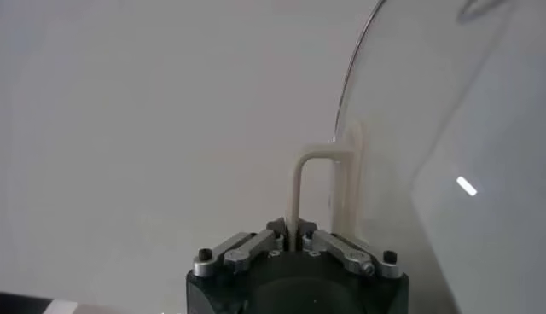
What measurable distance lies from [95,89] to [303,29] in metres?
0.447

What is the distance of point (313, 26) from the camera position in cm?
47.4

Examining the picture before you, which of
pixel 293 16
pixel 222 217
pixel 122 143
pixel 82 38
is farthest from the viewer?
pixel 222 217

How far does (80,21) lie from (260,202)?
0.520 meters

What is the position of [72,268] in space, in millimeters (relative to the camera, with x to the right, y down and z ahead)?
(-583, 318, 803)

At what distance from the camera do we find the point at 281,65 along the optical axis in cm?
51.6

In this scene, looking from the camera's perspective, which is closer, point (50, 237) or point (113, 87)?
point (113, 87)

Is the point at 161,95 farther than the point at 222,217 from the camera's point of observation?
No

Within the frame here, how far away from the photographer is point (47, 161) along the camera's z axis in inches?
26.68

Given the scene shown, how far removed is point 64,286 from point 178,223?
40.7 cm

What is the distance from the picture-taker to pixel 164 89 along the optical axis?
567 millimetres

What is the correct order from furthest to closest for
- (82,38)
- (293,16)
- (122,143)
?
(122,143) > (82,38) > (293,16)

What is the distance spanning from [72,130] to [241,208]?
433 millimetres

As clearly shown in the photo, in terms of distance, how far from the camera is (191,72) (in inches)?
21.33

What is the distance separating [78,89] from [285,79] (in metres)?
0.439

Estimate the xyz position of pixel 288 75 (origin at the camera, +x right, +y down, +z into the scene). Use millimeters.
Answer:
(26, -155, 526)

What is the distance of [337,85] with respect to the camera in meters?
0.530

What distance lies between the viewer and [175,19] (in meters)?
0.491

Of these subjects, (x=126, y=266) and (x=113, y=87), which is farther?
(x=126, y=266)

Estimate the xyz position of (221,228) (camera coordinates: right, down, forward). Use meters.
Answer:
(-0.140, 0.183, 0.738)

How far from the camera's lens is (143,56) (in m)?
0.535

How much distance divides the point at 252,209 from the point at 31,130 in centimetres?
54.9

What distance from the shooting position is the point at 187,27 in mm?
497
